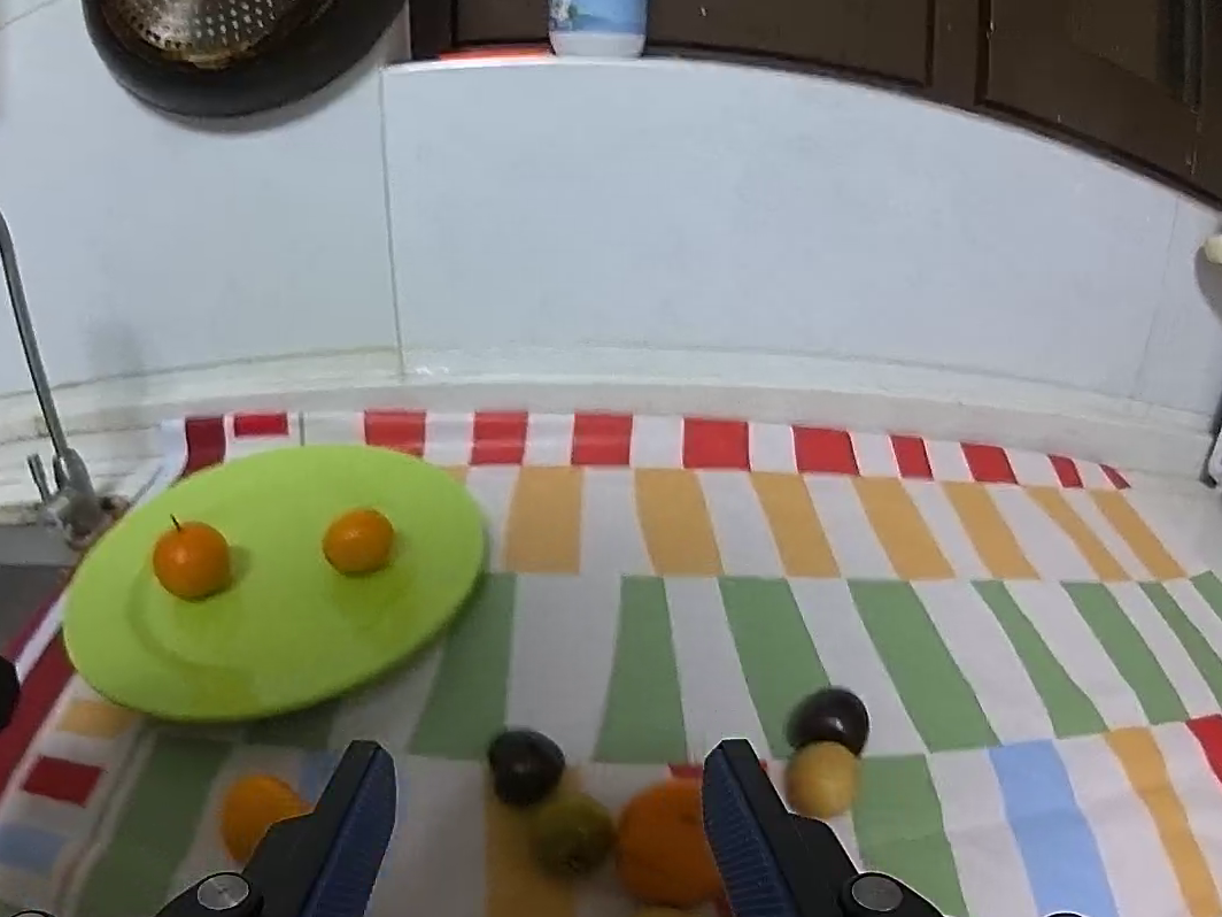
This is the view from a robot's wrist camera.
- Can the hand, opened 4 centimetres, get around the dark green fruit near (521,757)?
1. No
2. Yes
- 2
